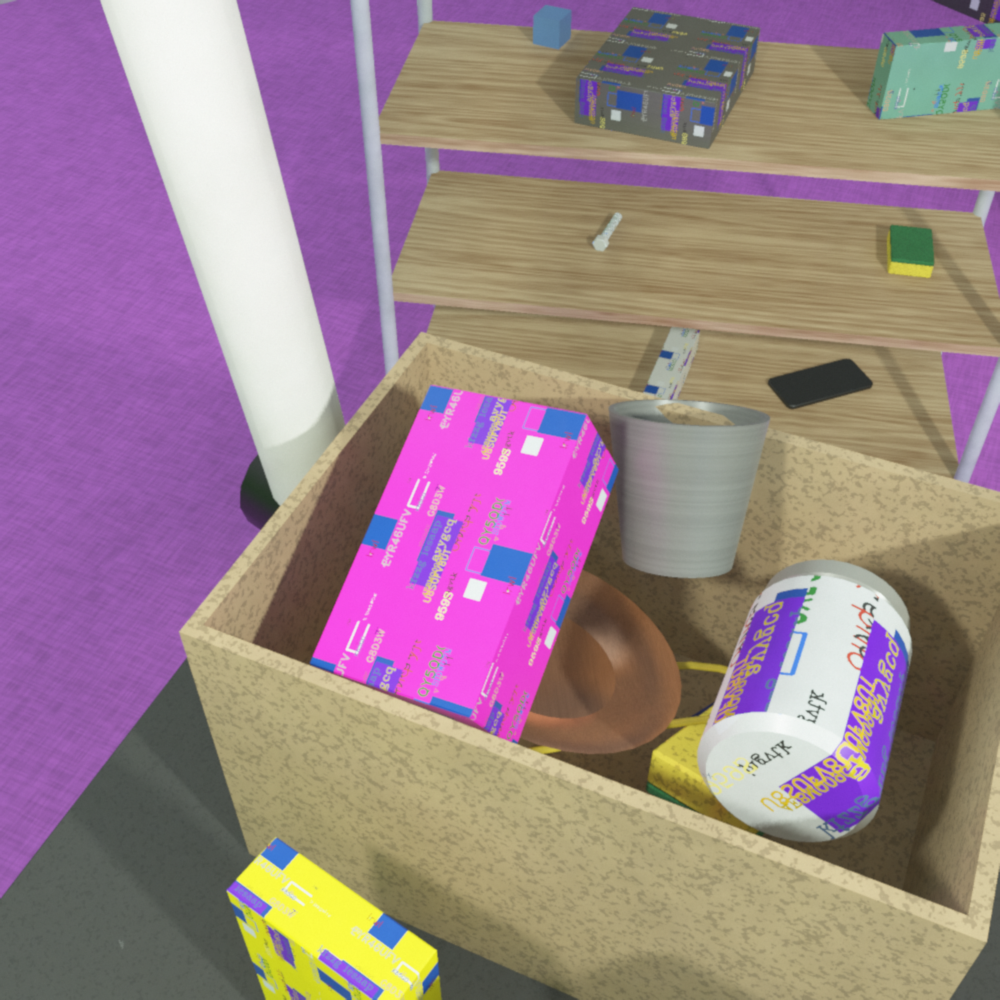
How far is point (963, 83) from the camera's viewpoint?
140.9cm

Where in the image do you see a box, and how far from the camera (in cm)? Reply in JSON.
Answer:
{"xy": [471, 559], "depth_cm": 57.2}

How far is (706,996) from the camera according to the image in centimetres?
59.9

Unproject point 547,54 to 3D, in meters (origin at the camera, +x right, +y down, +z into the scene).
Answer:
(0.062, -0.583, 1.552)

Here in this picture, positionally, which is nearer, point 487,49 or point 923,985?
point 923,985

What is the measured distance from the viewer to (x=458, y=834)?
1.952 ft

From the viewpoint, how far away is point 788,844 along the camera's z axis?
2.400 feet

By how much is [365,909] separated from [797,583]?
0.271 m

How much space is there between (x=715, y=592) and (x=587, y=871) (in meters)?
0.261

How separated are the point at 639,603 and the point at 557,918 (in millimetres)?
259

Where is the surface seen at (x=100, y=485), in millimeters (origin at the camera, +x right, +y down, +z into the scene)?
(-670, -24, 1988)

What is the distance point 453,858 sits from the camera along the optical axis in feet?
2.020

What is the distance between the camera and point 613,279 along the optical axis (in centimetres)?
158.9

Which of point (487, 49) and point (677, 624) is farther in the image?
point (487, 49)

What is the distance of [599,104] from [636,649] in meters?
0.884

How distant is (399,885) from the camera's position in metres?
0.668

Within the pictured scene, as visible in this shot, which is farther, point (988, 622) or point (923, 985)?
point (988, 622)

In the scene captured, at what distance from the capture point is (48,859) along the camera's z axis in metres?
0.730
